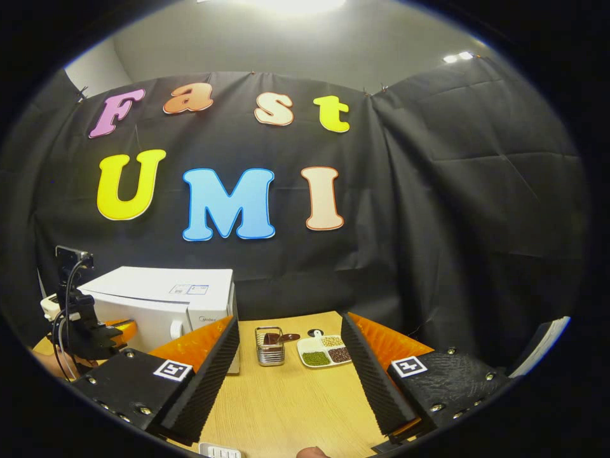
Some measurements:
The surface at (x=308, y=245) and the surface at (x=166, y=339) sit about six hundred twenty-seven millimetres from each other.
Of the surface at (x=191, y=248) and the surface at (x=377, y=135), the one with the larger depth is the surface at (x=377, y=135).
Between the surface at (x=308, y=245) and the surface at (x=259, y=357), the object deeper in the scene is the surface at (x=308, y=245).
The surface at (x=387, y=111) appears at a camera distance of eight hundred seventy-four millimetres.
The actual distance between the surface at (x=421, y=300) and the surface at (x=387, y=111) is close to one thousand eighty-three millimetres.
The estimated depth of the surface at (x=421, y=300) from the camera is seven hundred nine millimetres.
